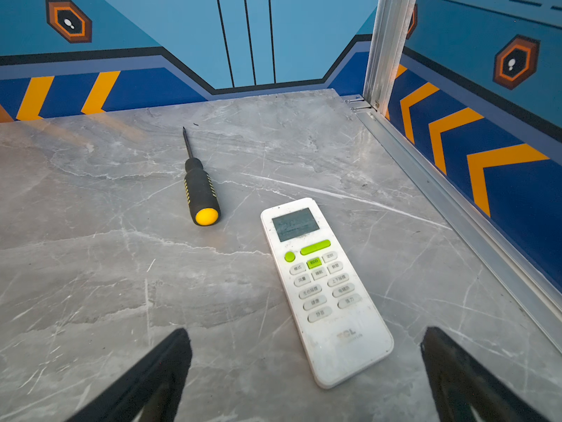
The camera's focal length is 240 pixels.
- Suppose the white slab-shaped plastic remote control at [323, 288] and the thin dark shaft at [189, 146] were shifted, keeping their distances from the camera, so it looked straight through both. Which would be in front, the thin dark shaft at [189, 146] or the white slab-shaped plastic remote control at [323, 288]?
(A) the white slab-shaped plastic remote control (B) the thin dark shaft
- (A) the white slab-shaped plastic remote control
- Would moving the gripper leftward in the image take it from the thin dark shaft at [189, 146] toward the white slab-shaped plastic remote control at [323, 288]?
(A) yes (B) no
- (B) no
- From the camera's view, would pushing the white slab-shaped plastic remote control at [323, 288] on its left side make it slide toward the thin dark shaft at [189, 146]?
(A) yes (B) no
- (B) no
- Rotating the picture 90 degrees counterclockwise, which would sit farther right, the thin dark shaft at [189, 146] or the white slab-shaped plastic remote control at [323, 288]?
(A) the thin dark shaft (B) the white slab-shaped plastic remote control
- (B) the white slab-shaped plastic remote control
